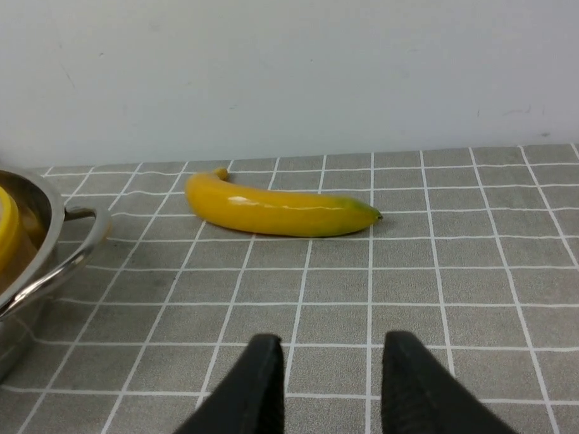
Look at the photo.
1. the depth at the point at column 38, row 202?
A. 24.6cm
B. 39.5cm
B. 39.5cm
2. How far is the point at column 496, row 123 from me, looking through this camera?
A. 102.4cm
B. 53.7cm
B. 53.7cm
3. Do you think the point at column 56, row 227 or the point at column 263, row 119 is closer to the camera?
A. the point at column 56, row 227
B. the point at column 263, row 119
A. the point at column 56, row 227
